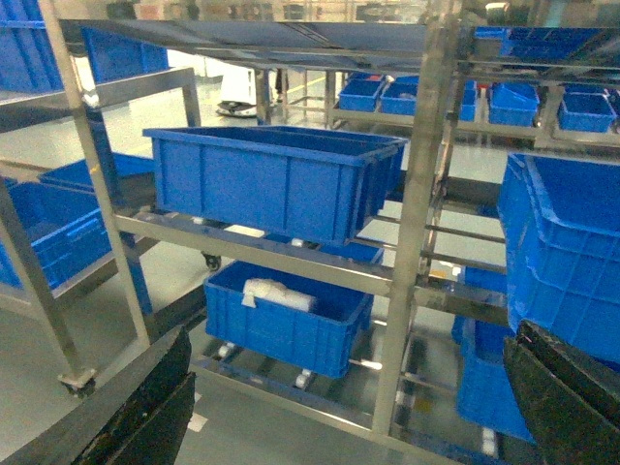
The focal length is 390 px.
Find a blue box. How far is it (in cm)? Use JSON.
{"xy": [315, 341], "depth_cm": 96.9}
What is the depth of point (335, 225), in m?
0.72
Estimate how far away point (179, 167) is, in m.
0.81
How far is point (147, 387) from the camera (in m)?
0.08
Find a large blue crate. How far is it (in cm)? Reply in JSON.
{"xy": [285, 183], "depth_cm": 72.7}
